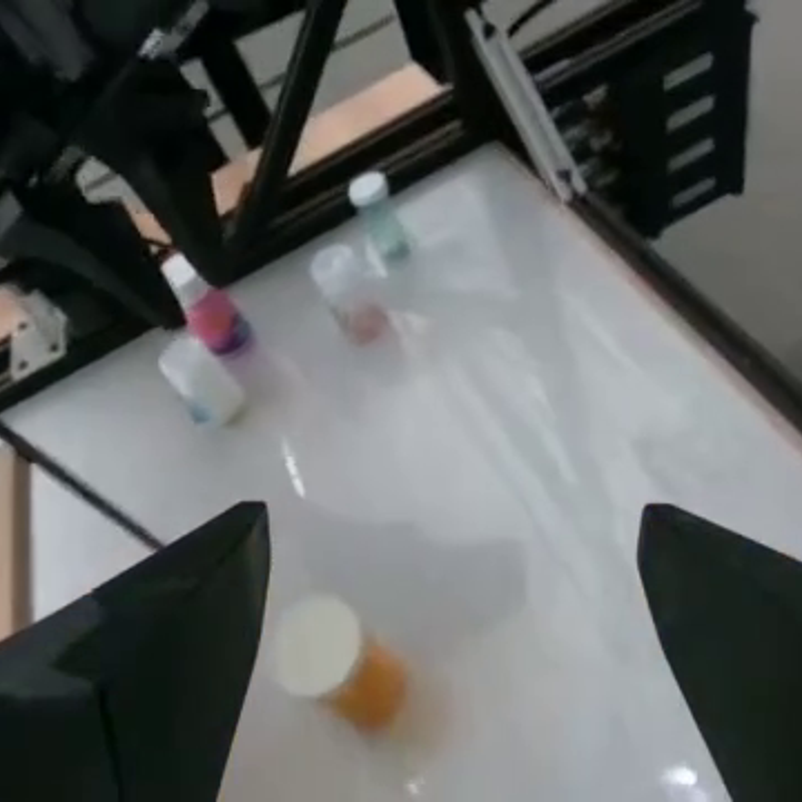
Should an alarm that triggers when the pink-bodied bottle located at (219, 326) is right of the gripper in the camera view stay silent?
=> Yes
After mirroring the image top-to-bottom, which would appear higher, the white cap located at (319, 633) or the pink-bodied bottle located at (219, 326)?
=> The white cap
